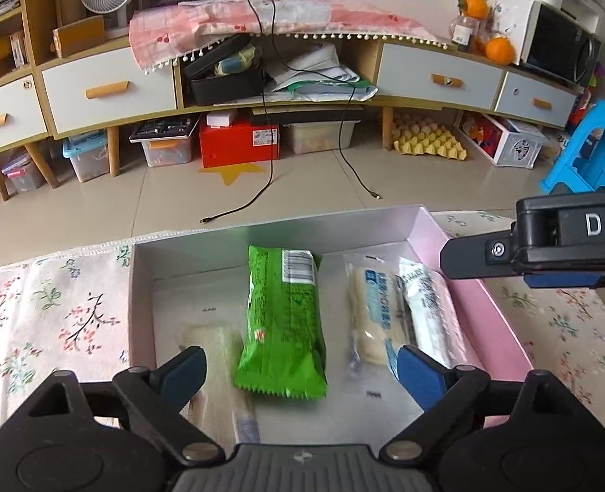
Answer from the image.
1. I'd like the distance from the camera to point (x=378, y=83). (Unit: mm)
About 907 millimetres.
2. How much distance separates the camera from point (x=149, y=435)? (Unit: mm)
That's 63 millimetres.
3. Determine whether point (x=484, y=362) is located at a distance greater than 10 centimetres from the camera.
Yep
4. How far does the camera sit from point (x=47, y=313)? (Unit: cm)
Estimated at 23.3 centimetres.
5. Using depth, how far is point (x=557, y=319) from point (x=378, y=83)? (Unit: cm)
~83.3 centimetres
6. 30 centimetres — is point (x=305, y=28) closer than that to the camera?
Nope
